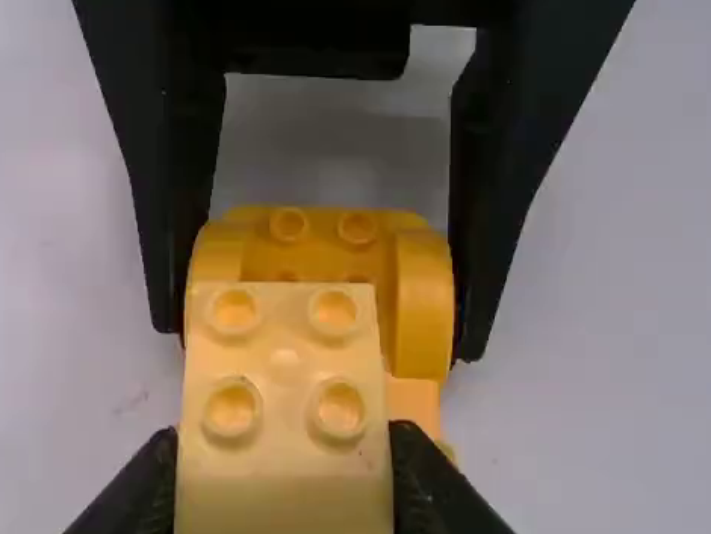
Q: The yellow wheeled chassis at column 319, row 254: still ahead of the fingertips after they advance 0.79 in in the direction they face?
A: yes
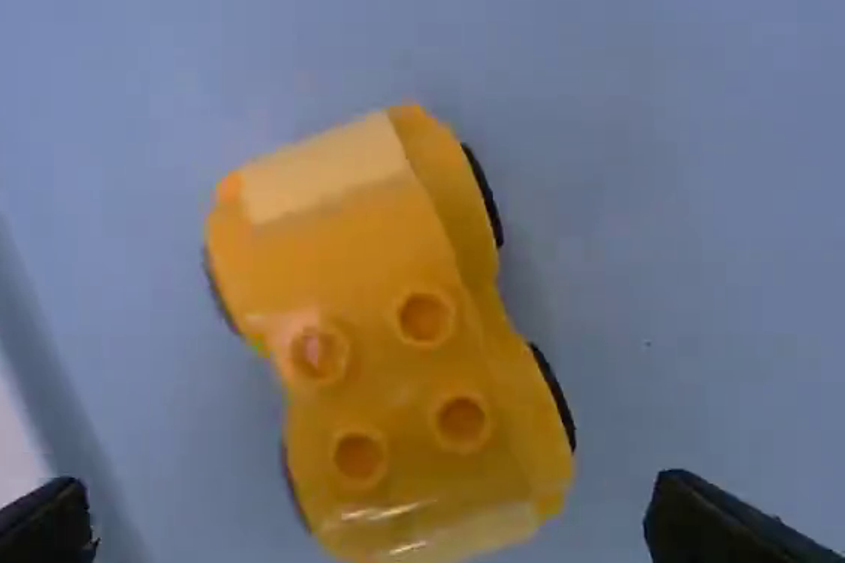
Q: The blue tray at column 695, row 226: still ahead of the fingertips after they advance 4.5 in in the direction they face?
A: no
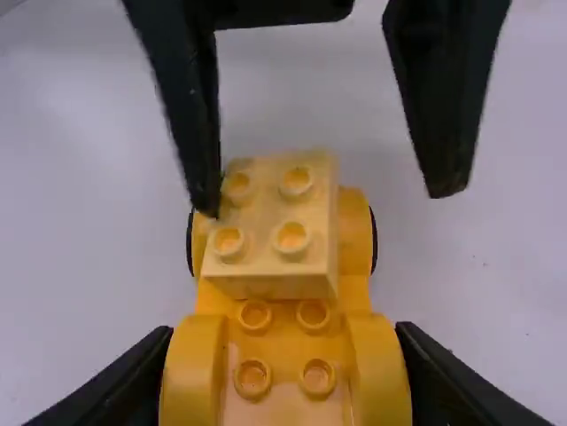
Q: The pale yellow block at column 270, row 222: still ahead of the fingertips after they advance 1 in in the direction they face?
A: no
